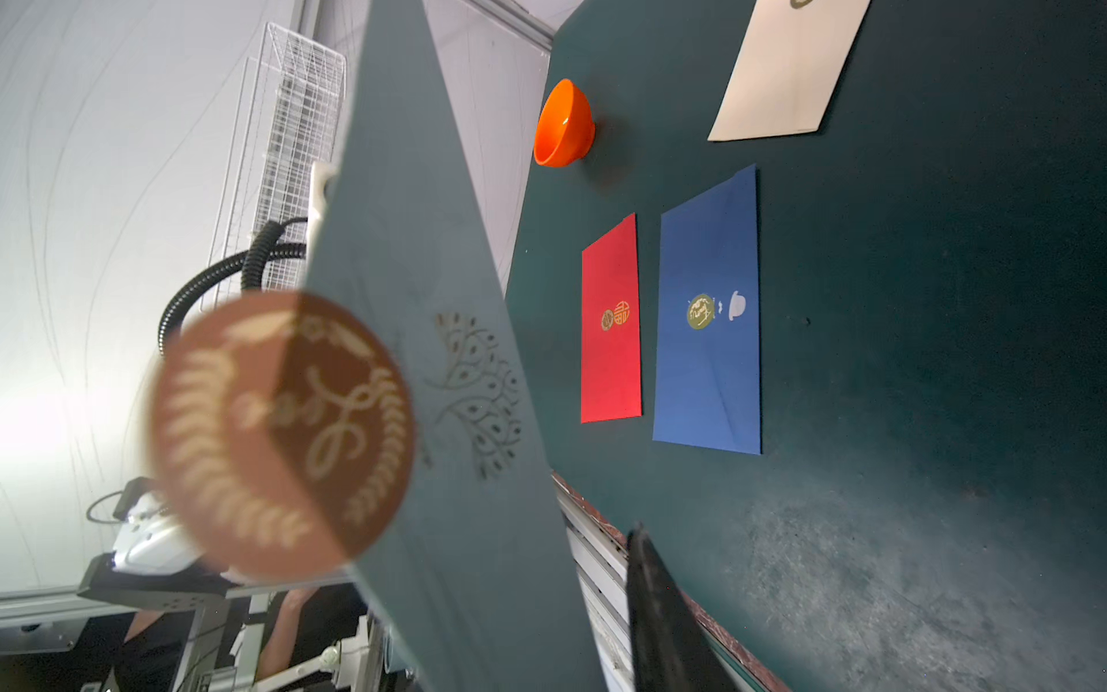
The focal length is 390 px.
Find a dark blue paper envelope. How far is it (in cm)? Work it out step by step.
Pixel: (709, 339)
Edge pixels: (704, 192), (707, 447)
Apparent size = sqrt((707 - 704)**2 + (447 - 192)**2) = 255 px
Real size ~ 21.6 cm
Depth = focal length * real size / apparent size = 390 * 21.6 / 255 = 33.0 cm
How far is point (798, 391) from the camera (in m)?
0.266
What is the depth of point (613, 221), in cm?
47.9
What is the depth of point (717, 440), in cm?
31.1
